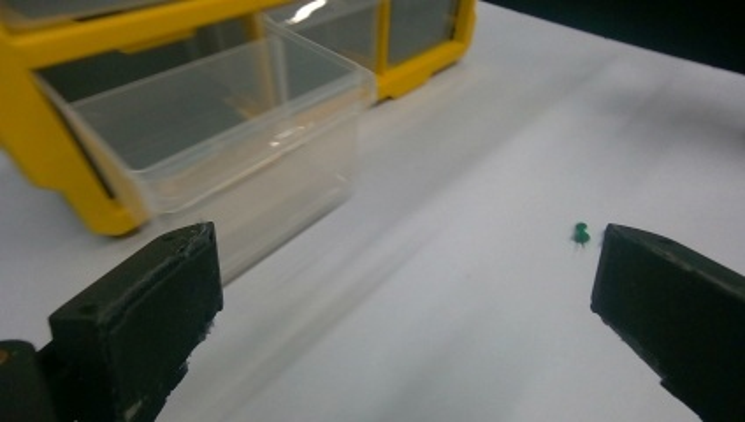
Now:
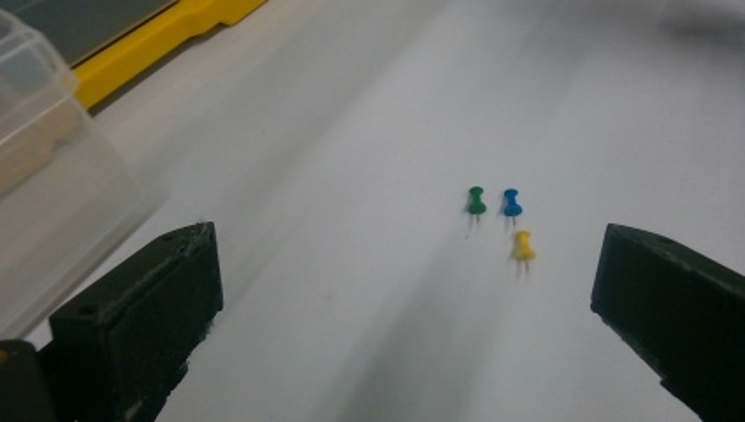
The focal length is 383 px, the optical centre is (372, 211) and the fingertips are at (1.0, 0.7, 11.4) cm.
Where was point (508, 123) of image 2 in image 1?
[606, 184]
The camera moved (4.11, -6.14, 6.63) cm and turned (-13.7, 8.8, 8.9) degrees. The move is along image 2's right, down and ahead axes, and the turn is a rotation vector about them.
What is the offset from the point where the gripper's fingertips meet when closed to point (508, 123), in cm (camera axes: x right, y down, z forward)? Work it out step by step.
In image 1: (606, 184)
Lens distortion: small
With the camera's turn undone = (606, 184) rotated by (13.7, -8.8, -8.9) degrees = (528, 63)
Shift in y = 63 - 123 = -60 px
Pixels from centre = 63 - 211 = -148 px
Depth = (focal length * move down - pixels from centre * move ahead) / shift = (383 * (-6.14) - (-148) * 6.63) / (-60) = (-2351.62 - (-981.24)) / (-60) = -1370.38 / (-60) = 22.8 cm
Right of the camera = (x - centre x) * depth / focal length = (508 - 372) * 22.8 / 383 = 8.1 cm
Down from the camera = (y - centre y) * depth / focal length = (123 - 211) * 22.8 / 383 = -5.2 cm
Offset = (right, down, depth) - fingertips = (8.1, -5.2, 22.8) - (1.0, 0.7, 11.4) = (7.1, -5.9, 11.4) cm
Between the fingers? no
